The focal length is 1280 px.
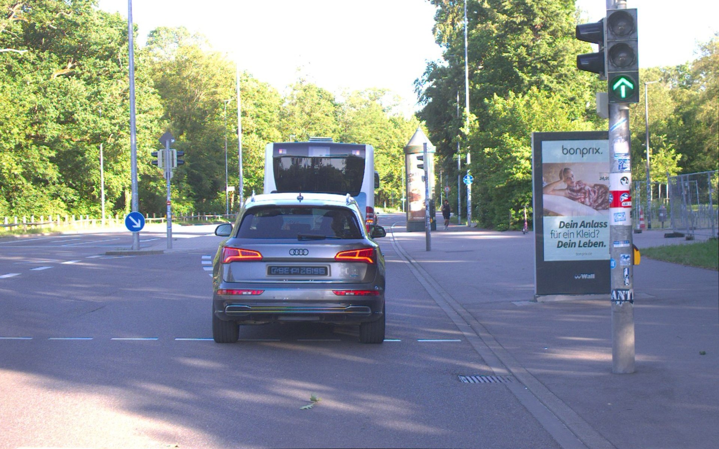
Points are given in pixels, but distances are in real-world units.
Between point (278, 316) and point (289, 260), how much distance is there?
57cm

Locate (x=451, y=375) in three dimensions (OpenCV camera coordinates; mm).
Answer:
(872, 1434, 11886)

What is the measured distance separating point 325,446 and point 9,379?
13.2ft

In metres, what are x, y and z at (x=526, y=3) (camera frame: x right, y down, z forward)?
(10.01, -12.69, 75.76)

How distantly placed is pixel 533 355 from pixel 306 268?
8.31 ft

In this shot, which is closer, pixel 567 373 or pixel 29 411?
pixel 29 411

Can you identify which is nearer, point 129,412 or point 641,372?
point 129,412

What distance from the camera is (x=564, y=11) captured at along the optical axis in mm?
73620

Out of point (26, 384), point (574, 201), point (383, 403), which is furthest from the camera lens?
point (574, 201)

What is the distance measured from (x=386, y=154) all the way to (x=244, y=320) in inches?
632

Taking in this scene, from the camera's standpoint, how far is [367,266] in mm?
13009

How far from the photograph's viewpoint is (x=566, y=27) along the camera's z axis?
2985 inches

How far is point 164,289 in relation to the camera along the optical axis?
2238 cm

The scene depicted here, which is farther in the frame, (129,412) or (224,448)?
(129,412)

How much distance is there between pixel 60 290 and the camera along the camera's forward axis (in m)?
21.9

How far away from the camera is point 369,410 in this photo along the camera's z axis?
9797 mm

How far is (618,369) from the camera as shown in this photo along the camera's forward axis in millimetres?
11829

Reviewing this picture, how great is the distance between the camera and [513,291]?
21.0 meters

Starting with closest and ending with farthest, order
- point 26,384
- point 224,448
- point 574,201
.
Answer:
point 224,448
point 26,384
point 574,201

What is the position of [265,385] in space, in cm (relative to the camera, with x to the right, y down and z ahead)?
(-78, 141, 1095)

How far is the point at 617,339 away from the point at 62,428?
7123 millimetres

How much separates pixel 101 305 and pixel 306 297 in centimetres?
707

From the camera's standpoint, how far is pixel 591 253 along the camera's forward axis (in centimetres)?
1835
